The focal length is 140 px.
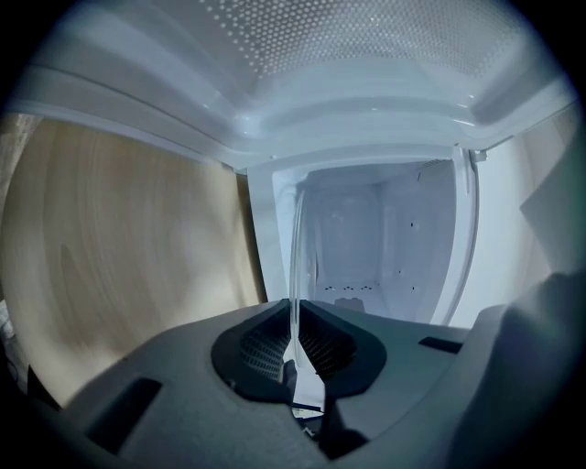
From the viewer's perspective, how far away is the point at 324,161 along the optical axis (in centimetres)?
11.2

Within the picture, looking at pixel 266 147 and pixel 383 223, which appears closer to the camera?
pixel 266 147

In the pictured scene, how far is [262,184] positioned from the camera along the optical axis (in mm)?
127

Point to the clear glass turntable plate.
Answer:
[295,247]

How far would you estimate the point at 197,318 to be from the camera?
8.7 centimetres

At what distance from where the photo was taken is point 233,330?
2.38 inches

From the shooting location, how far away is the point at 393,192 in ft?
0.841

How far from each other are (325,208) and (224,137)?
32.2 centimetres

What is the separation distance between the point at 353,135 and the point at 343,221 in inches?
11.89

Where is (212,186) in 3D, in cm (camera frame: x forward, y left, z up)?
(11.1, 7.3, 4.3)

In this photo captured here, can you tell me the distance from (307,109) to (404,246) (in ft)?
0.963

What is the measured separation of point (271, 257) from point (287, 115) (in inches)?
4.91

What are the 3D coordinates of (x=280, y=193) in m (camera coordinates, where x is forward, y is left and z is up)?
(0.142, 0.013, 0.042)

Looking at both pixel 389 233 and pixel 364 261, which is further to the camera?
pixel 364 261

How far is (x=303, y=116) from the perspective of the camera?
0.066 m

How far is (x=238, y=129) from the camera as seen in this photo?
69 millimetres

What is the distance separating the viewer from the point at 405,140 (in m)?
0.075

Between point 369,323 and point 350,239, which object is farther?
point 350,239
